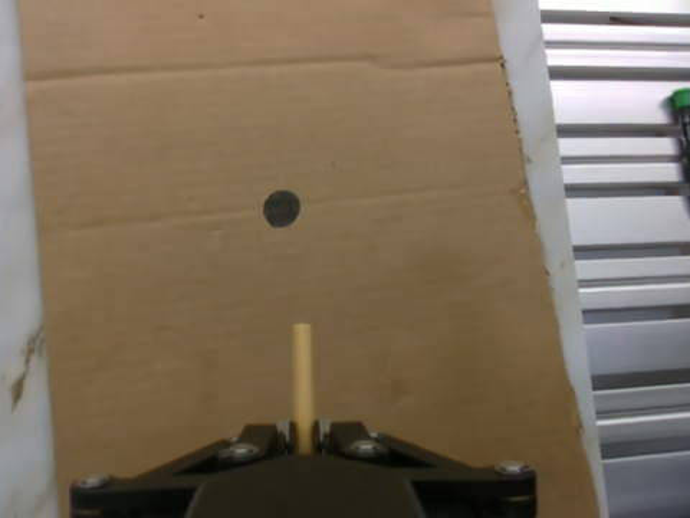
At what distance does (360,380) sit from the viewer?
0.364 metres

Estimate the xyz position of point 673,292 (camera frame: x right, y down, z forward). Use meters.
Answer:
(0.209, 0.021, 0.426)

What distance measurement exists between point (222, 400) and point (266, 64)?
196mm

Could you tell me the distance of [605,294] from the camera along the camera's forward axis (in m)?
0.416

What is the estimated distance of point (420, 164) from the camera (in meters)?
0.394

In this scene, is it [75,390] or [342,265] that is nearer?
[75,390]

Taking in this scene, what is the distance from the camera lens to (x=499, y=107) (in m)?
0.412

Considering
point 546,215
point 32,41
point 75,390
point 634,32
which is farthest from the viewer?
point 634,32

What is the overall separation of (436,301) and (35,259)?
0.224m

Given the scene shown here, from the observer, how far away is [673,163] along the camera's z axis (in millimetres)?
442

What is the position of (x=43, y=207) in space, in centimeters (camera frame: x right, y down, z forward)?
(-16.4, -2.8, 34.7)

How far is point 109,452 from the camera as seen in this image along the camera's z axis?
332 mm

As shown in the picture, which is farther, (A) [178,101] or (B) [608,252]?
(B) [608,252]

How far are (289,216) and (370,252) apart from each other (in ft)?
0.168

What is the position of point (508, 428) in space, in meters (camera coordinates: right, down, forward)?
(0.093, 0.096, 0.378)

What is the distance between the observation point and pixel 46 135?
35.3cm

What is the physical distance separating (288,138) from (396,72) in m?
0.081

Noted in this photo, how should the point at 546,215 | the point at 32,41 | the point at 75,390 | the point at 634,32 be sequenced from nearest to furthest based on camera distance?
the point at 75,390 → the point at 32,41 → the point at 546,215 → the point at 634,32

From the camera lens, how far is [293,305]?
1.192 ft

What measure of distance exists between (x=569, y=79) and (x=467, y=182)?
10.8 centimetres

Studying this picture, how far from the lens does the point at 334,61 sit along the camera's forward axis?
0.393 m

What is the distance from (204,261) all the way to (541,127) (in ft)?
0.752

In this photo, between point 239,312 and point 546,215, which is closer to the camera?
point 239,312
